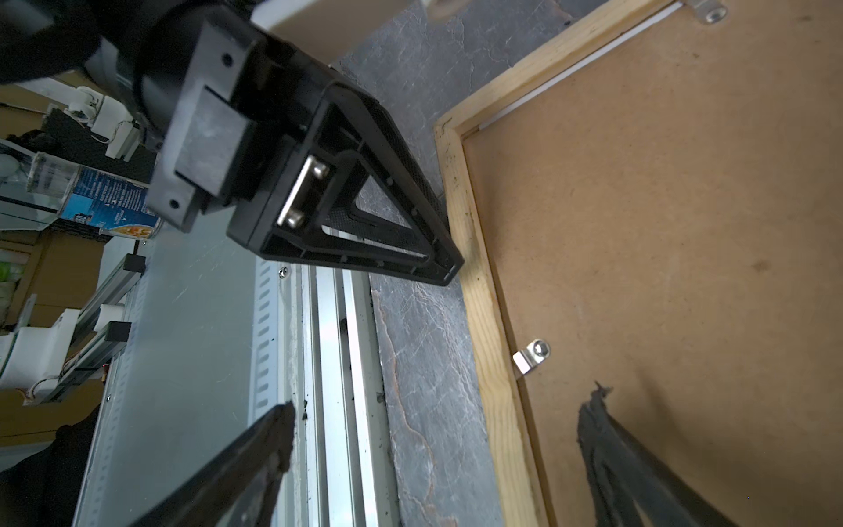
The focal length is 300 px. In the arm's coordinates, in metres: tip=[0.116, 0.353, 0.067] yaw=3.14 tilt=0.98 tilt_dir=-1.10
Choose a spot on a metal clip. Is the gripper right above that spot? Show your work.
Metal clip: at (528, 357)
Spot straight below the gripper: (490, 409)
Gap right in the image ≈ 0.017 m
Gap up in the image ≈ 0.020 m
Image right, in the arm's axes = (cos(yaw), sin(yaw)) = (cos(3.14), sin(3.14)) = (-1.000, 0.002)
Image up, in the arm's axes = (-sin(yaw), cos(yaw)) = (-0.002, -1.000)
Move = gap right * image right + gap up * image up = 0.017 * (-1.000, 0.002) + 0.020 * (-0.002, -1.000) = (-0.017, -0.020) m
New position = tip + move = (0.116, 0.353) + (-0.017, -0.020) = (0.099, 0.333) m
Length of the move = sqrt((-0.017)^2 + (-0.020)^2) = 0.026 m
Lined up (within 0.02 m)? 0.026 >= 0.02, so no
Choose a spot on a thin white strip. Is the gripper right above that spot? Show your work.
Thin white strip: at (630, 34)
Spot straight below the gripper: (490, 409)
Gap right in the image ≈ 0.085 m
Gap up in the image ≈ 0.156 m
Image right, in the arm's axes = (cos(yaw), sin(yaw)) = (cos(3.14), sin(3.14)) = (-1.000, 0.002)
Image up, in the arm's axes = (-sin(yaw), cos(yaw)) = (-0.002, -1.000)
Move = gap right * image right + gap up * image up = 0.085 * (-1.000, 0.002) + 0.156 * (-0.002, -1.000) = (-0.085, -0.156) m
New position = tip + move = (0.116, 0.353) + (-0.085, -0.156) = (0.031, 0.197) m
Length of the move = sqrt((-0.085)^2 + (-0.156)^2) = 0.178 m
Lined up (within 0.02 m)? 0.178 >= 0.02, so no
